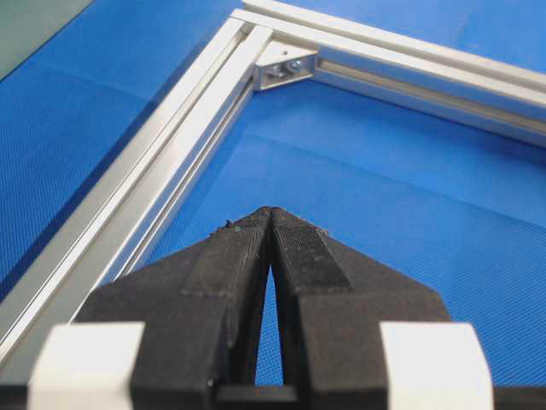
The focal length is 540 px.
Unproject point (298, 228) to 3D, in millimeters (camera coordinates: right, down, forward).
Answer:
(8, 6, 126)

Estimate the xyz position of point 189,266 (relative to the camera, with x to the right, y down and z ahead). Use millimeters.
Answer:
(-13, 11, 95)

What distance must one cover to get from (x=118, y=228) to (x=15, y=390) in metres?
0.15

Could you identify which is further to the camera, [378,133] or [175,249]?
[378,133]

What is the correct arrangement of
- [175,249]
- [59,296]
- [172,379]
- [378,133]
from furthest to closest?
[378,133] > [175,249] > [59,296] > [172,379]

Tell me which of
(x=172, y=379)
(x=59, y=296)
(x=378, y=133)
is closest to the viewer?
(x=172, y=379)

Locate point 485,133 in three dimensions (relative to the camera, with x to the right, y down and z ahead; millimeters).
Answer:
(122, -37, 298)

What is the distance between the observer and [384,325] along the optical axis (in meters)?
0.07

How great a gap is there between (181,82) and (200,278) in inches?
8.02

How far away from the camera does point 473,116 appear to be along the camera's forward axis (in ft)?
0.96

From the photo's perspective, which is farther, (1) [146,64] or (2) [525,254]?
(1) [146,64]

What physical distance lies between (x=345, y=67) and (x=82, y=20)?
0.17 meters

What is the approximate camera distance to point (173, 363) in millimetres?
66

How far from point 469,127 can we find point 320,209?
10.8 cm

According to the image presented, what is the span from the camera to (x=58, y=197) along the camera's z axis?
25.1 cm

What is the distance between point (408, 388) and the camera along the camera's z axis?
63 mm

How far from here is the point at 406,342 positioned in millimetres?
68

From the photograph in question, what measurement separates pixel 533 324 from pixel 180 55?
23.5 cm

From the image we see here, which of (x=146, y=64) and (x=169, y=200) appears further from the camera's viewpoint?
(x=146, y=64)

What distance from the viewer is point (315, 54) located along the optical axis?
0.30 m

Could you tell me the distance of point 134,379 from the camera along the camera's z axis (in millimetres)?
64

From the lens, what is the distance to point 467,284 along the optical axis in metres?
0.23
